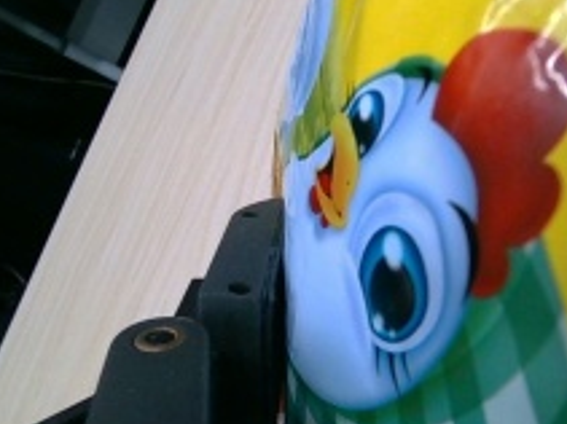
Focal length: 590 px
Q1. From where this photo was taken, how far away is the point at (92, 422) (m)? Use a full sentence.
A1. As far as I can tell, the point at (92, 422) is 0.066 m from the camera.

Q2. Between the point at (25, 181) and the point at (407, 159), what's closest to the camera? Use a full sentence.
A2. In the comparison between the point at (25, 181) and the point at (407, 159), the closer to the camera is the point at (407, 159).

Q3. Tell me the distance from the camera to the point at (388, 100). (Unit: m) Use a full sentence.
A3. The distance between the camera and the point at (388, 100) comes out to 0.069 m.

